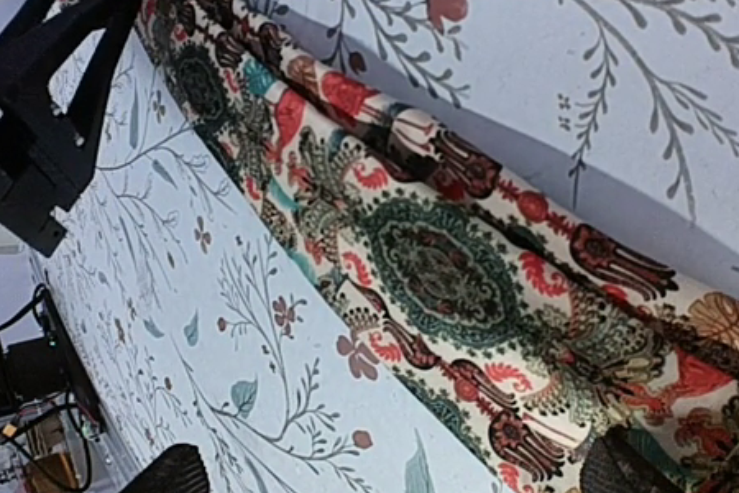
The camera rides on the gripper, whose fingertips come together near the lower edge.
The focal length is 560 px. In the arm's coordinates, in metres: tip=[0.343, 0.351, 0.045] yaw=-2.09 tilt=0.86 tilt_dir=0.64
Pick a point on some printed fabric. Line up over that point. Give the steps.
Printed fabric: at (539, 334)
Going straight down, the gripper lands at: (478, 417)
Error right in the image ≈ 0.015 m
Error up in the image ≈ 0.025 m
Image right, in the arm's axes = (cos(yaw), sin(yaw)) = (cos(-2.09), sin(-2.09)) = (-0.496, -0.868)
Image up, in the arm's axes = (-sin(yaw), cos(yaw)) = (0.868, -0.496)
Move = error right × image right + error up × image up = 0.015 × (-0.496, -0.868) + 0.025 × (0.868, -0.496) = (0.014, -0.025) m
Target = tip + move = (0.343, 0.351) + (0.014, -0.025) = (0.357, 0.326) m
Distance to move = √(0.014² + (-0.025)²) = 0.029 m
Already lined up (within 0.02 m)? 0.029 ≥ 0.02, so no
